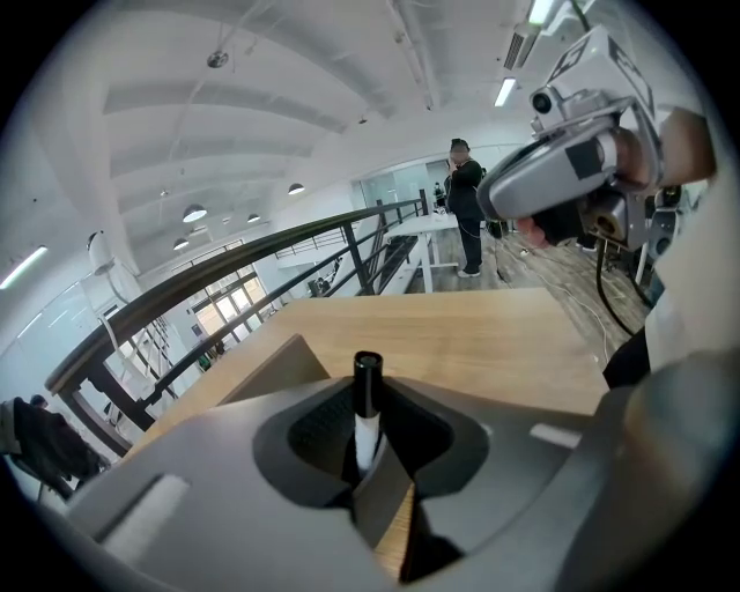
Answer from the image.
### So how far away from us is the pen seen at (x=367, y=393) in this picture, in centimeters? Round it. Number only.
10

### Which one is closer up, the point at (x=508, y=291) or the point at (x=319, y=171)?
point at (x=508, y=291)

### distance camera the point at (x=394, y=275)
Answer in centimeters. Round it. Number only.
214

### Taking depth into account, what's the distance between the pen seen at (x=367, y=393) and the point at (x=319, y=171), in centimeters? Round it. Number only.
614

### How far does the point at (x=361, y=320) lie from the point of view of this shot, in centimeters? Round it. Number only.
41

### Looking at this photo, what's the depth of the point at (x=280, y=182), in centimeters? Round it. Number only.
500

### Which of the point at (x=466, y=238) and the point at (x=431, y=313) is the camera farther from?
point at (x=466, y=238)

